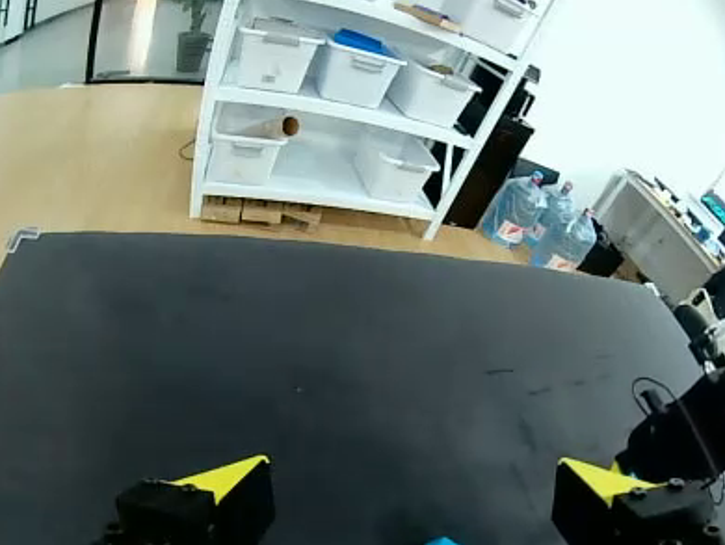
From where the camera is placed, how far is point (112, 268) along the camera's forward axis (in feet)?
1.083

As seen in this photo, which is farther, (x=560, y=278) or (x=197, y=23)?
(x=197, y=23)

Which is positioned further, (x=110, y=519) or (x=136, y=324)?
(x=136, y=324)

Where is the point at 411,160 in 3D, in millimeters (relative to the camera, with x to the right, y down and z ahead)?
(208, -499, 1687)

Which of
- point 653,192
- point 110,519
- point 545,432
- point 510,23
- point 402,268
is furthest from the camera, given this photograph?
point 653,192

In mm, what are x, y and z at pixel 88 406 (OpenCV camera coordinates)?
(-211, 90, 230)

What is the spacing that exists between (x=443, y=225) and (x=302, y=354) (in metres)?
1.829

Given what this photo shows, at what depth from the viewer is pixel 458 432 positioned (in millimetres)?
320

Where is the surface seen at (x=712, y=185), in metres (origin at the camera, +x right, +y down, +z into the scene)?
(2.938, -0.890, 2.302)

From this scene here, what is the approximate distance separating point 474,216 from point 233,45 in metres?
1.495

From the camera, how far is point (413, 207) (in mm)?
1800

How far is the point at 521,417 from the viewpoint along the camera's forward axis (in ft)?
1.163

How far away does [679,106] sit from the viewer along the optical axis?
191.9 cm

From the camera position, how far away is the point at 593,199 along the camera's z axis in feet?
8.097

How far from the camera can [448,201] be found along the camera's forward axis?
1830mm

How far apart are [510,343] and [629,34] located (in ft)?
7.887

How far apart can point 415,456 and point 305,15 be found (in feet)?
5.818

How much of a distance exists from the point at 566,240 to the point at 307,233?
1328mm

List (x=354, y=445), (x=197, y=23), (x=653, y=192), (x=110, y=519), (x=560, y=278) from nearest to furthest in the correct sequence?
(x=110, y=519), (x=354, y=445), (x=560, y=278), (x=653, y=192), (x=197, y=23)

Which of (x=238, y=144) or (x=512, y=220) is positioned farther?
(x=512, y=220)

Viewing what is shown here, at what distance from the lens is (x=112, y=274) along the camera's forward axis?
32.5cm

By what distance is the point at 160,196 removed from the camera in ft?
5.124

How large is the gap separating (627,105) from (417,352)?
254.7cm
